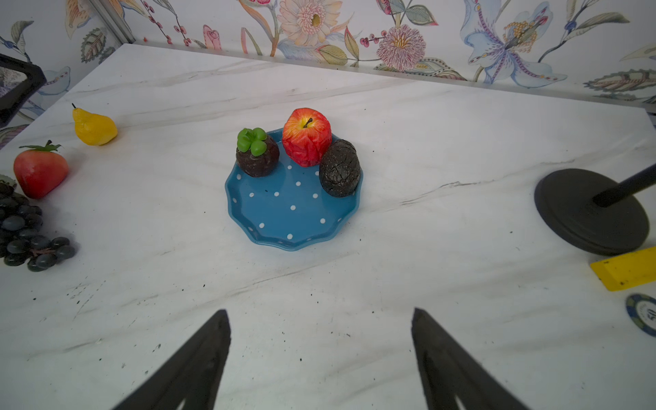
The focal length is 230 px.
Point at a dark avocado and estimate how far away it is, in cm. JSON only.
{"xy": [339, 172], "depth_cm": 28.6}
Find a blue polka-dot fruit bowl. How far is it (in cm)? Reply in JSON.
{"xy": [290, 209], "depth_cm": 32.4}
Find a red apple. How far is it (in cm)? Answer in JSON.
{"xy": [306, 137], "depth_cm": 30.3}
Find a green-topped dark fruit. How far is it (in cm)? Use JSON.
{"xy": [256, 152], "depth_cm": 30.9}
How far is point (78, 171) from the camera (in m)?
0.394
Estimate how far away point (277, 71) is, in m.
0.494
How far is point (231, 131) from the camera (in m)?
0.417
